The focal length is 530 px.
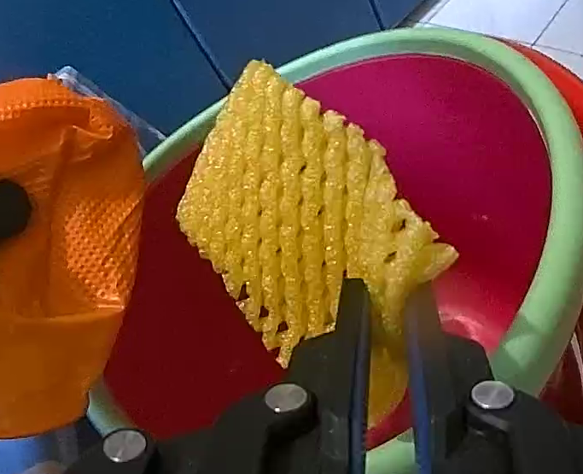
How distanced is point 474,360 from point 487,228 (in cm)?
24.6

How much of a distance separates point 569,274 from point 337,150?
85 mm

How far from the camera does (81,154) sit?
0.573 ft

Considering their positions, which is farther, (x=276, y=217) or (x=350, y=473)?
(x=276, y=217)

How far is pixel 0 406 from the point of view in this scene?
150mm

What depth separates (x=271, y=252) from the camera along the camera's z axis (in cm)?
13.1

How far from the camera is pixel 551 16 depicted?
0.968 meters

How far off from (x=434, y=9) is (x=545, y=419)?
127.1cm

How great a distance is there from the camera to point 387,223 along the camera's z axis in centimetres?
11.3

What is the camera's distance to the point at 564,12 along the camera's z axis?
0.958m

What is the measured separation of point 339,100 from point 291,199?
19.6 cm

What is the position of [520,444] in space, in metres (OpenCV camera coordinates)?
(0.032, 0.031, 0.067)

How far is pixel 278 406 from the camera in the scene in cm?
8.1

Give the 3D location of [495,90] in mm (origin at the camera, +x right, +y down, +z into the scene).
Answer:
(93, -67, 221)

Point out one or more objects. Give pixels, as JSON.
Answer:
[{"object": "yellow foam-net fruit wrapper", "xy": [297, 207]}]

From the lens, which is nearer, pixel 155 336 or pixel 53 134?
pixel 53 134

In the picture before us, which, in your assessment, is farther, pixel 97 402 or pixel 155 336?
pixel 155 336

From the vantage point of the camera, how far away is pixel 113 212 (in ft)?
0.595
